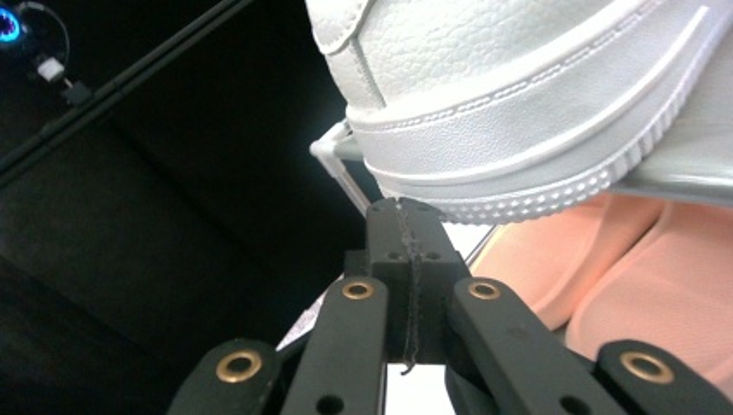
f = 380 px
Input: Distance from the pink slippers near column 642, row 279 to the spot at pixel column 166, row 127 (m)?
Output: 1.003 m
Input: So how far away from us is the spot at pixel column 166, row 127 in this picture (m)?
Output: 0.936 m
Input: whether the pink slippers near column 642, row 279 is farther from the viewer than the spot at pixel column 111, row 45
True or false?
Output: false
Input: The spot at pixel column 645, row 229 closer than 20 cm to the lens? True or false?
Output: false
